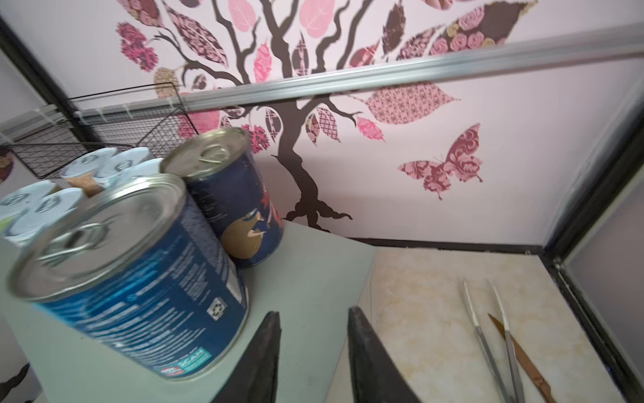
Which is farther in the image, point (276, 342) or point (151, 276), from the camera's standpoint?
point (151, 276)

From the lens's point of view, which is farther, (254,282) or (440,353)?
(440,353)

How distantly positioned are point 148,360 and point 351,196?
21.01 inches

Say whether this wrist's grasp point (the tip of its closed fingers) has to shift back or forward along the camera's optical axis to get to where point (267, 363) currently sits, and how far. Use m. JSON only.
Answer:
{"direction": "back", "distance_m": 0.024}

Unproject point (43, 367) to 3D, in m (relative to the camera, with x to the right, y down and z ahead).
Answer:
(-0.224, 0.138, 0.188)

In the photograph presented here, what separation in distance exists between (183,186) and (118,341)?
0.083 metres

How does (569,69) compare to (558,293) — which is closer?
(569,69)

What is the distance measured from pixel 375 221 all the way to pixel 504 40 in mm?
442

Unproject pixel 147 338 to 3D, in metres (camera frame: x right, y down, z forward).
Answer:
(-0.090, 0.076, 0.123)

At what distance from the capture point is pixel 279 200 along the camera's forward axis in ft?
2.238

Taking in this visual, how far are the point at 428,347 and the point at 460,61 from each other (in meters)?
0.487

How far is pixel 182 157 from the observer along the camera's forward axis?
0.187m

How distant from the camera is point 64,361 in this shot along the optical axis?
18.9 centimetres

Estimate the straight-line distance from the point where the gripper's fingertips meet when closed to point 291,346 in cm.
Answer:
9.1

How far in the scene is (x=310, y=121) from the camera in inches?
20.23

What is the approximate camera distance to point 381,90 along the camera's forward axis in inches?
17.48

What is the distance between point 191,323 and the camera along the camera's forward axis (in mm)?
135

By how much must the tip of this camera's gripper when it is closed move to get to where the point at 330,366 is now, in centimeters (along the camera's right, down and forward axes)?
(1.3, 6.0, 5.8)

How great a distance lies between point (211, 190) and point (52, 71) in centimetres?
72.5

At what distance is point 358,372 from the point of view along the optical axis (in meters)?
0.078

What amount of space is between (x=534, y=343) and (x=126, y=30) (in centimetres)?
97.4

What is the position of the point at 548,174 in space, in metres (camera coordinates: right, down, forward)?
(0.505, -0.034, 0.481)

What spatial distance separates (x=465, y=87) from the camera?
1.351 ft

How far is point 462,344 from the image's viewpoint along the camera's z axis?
0.435 m

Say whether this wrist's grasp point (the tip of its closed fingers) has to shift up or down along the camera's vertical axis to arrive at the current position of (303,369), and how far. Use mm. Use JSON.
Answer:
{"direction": "down", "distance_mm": 63}

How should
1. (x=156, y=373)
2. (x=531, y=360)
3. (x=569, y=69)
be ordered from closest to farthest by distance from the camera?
(x=156, y=373)
(x=569, y=69)
(x=531, y=360)

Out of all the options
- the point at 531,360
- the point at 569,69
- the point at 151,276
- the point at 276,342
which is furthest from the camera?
the point at 531,360
